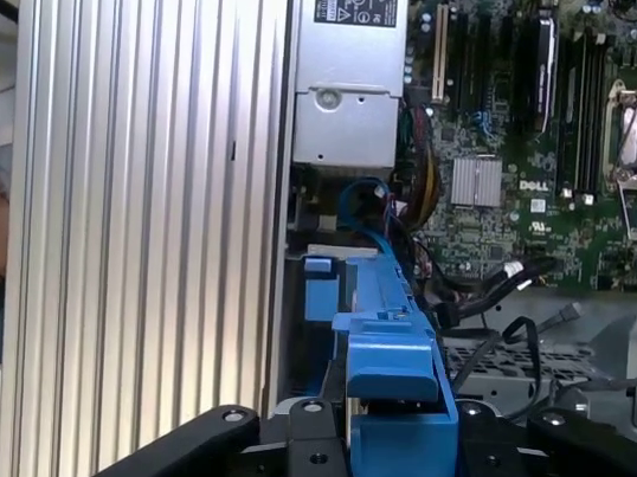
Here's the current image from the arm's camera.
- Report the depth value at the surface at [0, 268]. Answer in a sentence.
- Its depth is about 66.4 cm.
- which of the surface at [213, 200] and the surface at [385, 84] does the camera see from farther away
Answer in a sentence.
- My answer is the surface at [213, 200].
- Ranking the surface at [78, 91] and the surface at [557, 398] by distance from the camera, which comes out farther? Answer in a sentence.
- The farther one is the surface at [78, 91].
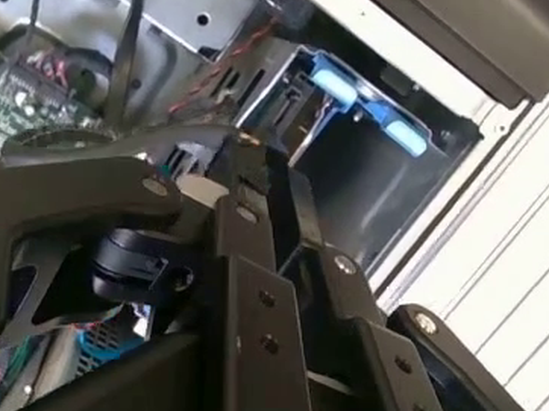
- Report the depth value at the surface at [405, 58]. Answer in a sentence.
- Its depth is about 18.9 cm.
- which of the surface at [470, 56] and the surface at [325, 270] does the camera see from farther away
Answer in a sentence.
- My answer is the surface at [470, 56].
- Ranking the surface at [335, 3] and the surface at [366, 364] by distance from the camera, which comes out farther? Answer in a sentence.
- The farther one is the surface at [335, 3].
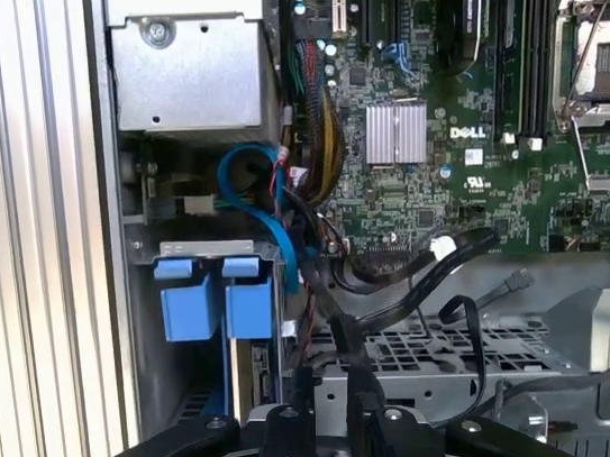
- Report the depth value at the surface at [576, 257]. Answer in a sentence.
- Its depth is about 35.4 cm.
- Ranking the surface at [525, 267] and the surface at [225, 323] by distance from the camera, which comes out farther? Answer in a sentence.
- The farther one is the surface at [525, 267].
